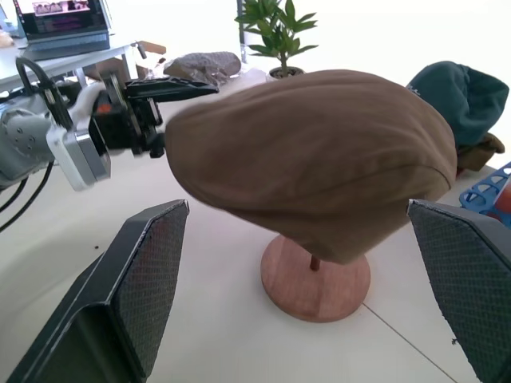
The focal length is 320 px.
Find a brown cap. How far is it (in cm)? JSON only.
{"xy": [319, 159], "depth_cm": 21.3}
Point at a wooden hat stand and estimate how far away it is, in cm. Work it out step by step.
Pixel: (316, 280)
Opposite edges: (260, 270), (366, 295)
Size in pixels = sqrt((366 - 260)^2 + (295 - 270)^2) = 109 px
Real size ≈ 13.4 cm
Depth = focal length * real size / size in pixels = 320 * 13.4 / 109 = 39.3 cm
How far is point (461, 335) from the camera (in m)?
0.08
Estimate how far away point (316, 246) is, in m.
0.23
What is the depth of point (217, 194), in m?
0.24
